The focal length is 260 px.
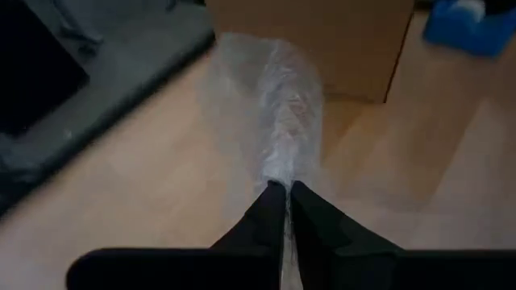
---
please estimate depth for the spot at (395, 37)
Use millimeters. 304
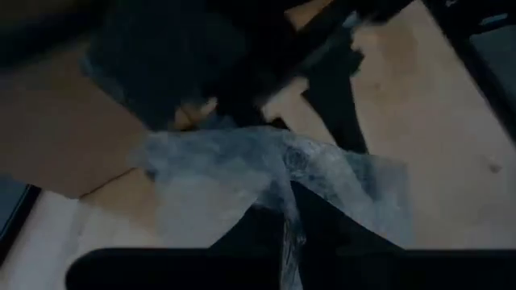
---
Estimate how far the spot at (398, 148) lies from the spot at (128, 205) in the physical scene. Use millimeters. 381
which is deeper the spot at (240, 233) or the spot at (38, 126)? spot at (38, 126)
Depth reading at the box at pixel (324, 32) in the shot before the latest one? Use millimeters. 340
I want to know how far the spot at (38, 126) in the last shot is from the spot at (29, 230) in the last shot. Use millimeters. 254
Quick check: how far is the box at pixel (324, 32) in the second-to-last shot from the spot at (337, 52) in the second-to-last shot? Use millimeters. 33
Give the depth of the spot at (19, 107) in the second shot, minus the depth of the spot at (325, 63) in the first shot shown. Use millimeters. -87
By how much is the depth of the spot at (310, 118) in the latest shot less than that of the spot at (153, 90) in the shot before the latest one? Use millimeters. 142
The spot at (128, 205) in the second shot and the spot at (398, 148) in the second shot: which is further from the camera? spot at (128, 205) in the second shot
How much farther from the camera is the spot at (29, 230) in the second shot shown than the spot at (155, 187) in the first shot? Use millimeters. 81
